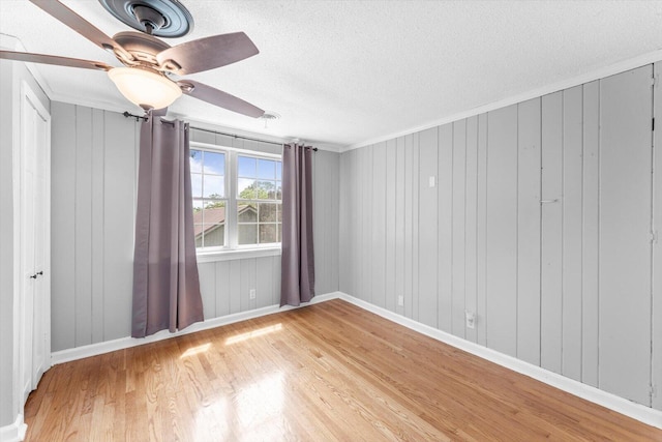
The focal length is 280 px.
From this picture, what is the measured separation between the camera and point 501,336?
257 cm

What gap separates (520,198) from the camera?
2.45 meters

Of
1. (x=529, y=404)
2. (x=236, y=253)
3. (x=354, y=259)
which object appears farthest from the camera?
(x=354, y=259)

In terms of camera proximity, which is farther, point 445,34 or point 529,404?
point 529,404

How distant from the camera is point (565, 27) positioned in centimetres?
154

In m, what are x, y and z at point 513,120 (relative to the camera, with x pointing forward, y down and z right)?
(2.48, -0.90, 1.63)

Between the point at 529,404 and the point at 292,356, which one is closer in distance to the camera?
the point at 529,404

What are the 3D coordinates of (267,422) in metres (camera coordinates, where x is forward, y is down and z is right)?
(1.83, 1.33, -0.42)

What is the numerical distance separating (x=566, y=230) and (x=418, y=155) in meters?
1.62

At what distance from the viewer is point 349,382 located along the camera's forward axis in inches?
89.4

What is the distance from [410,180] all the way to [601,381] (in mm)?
2389

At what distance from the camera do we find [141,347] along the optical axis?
2.84 metres

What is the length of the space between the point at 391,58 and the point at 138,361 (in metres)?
3.31

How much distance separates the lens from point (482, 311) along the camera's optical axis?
272 cm

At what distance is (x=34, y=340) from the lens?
2154 mm

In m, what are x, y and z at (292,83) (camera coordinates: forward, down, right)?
(2.21, -1.09, -0.31)

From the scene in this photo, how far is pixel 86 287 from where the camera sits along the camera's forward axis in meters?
2.63

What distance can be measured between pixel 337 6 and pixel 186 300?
3048 millimetres

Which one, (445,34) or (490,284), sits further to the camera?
(490,284)

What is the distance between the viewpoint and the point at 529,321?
7.88ft

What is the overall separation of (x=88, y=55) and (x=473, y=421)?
352 centimetres

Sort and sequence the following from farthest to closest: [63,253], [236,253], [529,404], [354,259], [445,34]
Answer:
[354,259] > [236,253] > [63,253] > [529,404] > [445,34]

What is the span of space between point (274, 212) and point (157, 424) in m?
2.64
